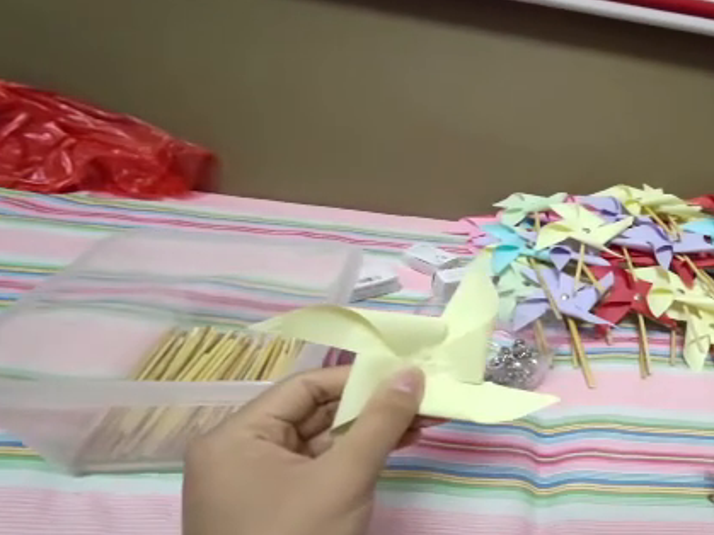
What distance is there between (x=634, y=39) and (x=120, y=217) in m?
0.620

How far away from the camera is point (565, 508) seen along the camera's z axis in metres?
0.316

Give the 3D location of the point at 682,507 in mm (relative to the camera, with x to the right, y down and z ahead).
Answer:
(201, 208, 290)

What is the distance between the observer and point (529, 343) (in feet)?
1.562

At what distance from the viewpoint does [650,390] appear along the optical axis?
0.403 meters

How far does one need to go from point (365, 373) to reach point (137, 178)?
2.078ft

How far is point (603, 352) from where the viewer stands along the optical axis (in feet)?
1.480

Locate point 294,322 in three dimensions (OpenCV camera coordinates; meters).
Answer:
(-0.022, 0.029, 0.237)

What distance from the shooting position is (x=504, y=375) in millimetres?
436

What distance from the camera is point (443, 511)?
32.0 centimetres

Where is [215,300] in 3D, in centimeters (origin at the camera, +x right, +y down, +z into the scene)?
(-10.6, 4.0, 52.5)

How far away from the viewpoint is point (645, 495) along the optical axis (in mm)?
305

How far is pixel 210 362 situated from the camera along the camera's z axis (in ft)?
1.537

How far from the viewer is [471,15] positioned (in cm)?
65.6

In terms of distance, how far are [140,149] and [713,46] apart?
66.7cm

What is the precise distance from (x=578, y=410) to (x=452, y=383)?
220 mm
